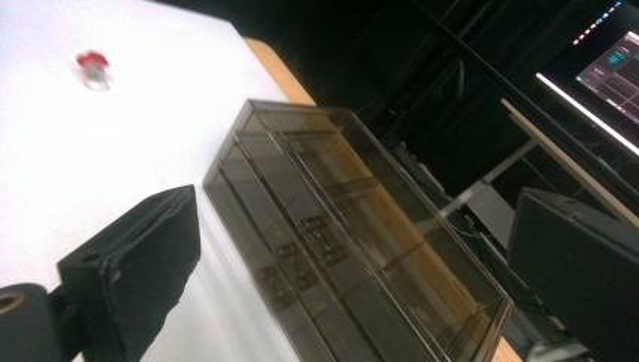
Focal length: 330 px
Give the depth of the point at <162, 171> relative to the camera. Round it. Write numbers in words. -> Twenty-nine centimetres.
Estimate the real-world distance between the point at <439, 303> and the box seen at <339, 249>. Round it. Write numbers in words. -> Fifteen centimetres.
